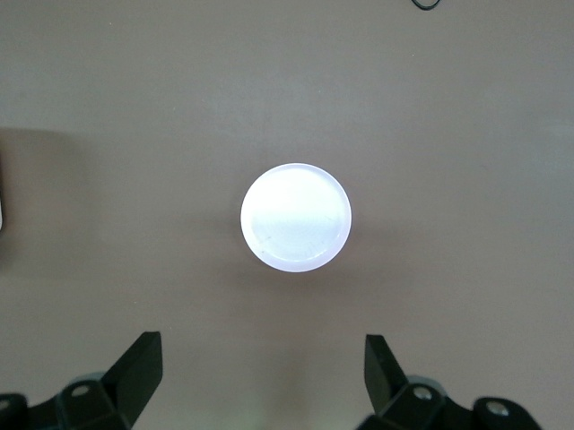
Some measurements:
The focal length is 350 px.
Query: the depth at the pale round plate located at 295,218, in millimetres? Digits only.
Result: 598
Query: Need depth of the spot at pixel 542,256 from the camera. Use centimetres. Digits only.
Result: 61.0
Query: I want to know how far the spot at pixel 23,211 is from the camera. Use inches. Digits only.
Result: 23.6
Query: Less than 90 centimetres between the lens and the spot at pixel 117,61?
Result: Yes.
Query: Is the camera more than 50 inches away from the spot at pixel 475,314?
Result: No.
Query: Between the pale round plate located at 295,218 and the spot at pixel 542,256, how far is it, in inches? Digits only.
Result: 17.5
